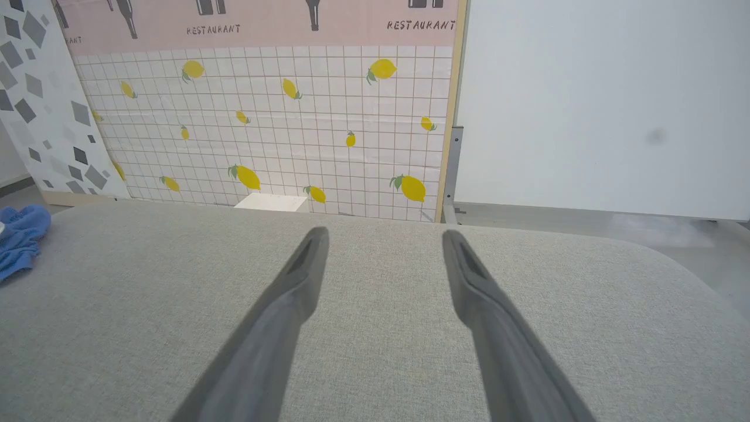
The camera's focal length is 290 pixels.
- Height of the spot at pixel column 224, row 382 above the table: 17.3 centimeters
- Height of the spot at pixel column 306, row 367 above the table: 0.0 centimeters
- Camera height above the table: 22.7 centimeters
